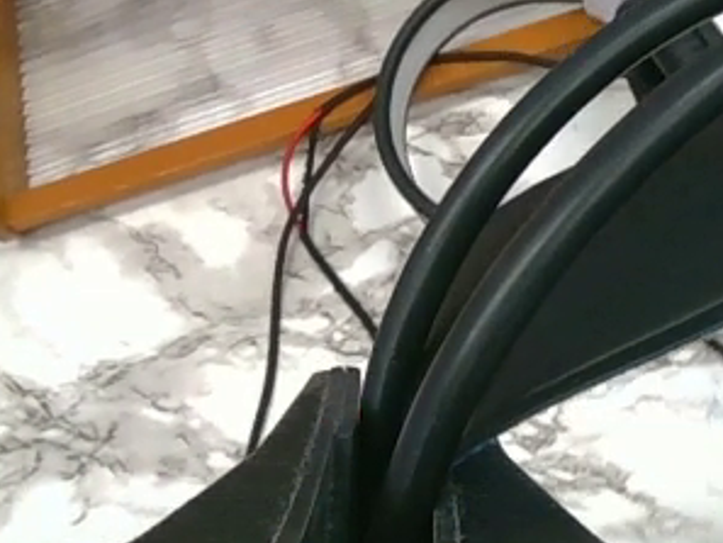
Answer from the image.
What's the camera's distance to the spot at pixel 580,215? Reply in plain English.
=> The spot at pixel 580,215 has a depth from the camera of 97 millimeters.
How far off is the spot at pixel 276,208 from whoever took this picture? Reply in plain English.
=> The spot at pixel 276,208 sits 515 millimeters from the camera.
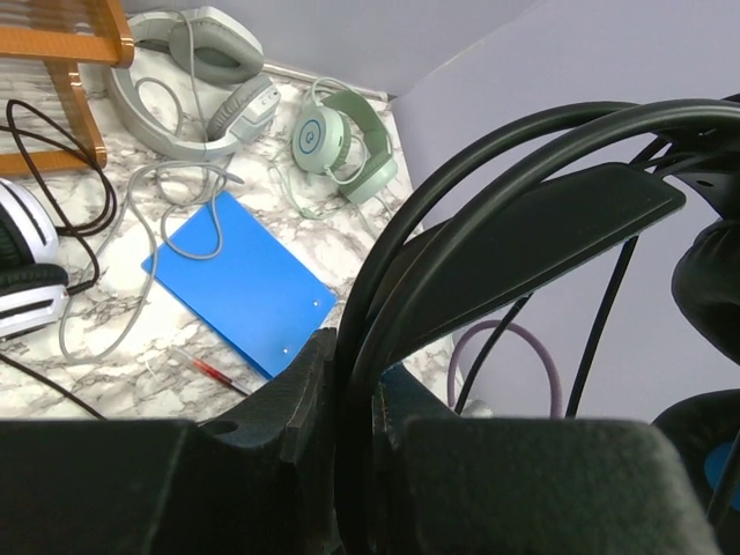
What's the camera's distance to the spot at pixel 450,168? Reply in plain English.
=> The spot at pixel 450,168 has a depth from the camera of 116 millimeters.
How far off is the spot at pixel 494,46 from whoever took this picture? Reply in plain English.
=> The spot at pixel 494,46 sits 819 millimeters from the camera.
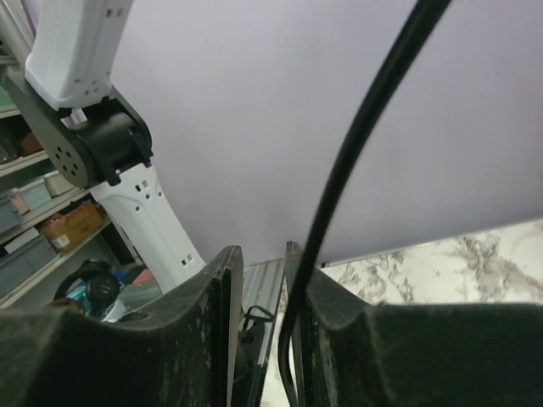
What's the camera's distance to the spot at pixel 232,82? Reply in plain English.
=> The spot at pixel 232,82 has a depth from the camera of 595 millimeters.
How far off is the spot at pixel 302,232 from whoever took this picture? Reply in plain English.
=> The spot at pixel 302,232 sits 708 millimeters from the camera.
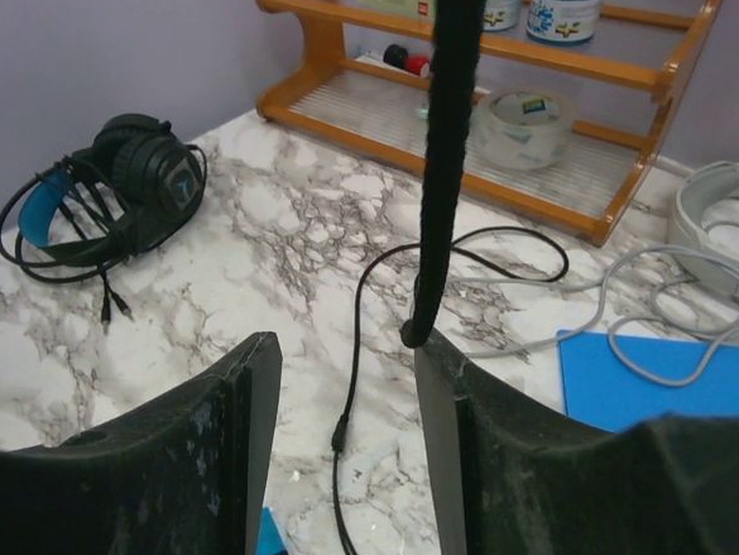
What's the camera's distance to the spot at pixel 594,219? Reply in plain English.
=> The spot at pixel 594,219 has a depth from the camera of 498 millimeters.
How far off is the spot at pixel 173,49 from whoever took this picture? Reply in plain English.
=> The spot at pixel 173,49 sits 670 millimeters from the camera.
